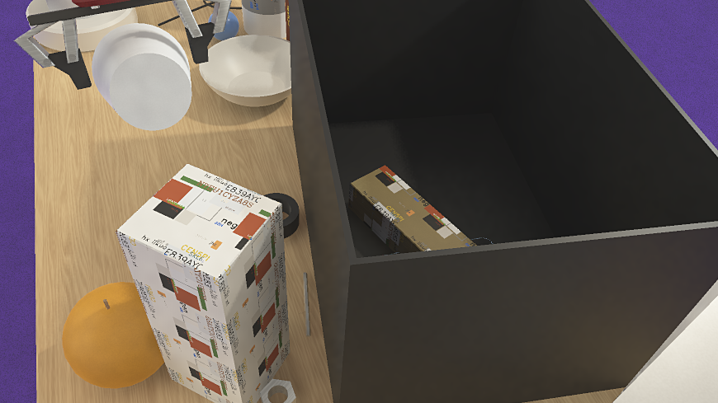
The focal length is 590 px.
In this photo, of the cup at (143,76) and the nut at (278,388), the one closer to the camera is the cup.
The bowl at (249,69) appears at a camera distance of 789 mm.
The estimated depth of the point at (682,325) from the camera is 312 mm.
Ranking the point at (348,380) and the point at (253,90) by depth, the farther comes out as the point at (253,90).
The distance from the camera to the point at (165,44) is 403 mm.
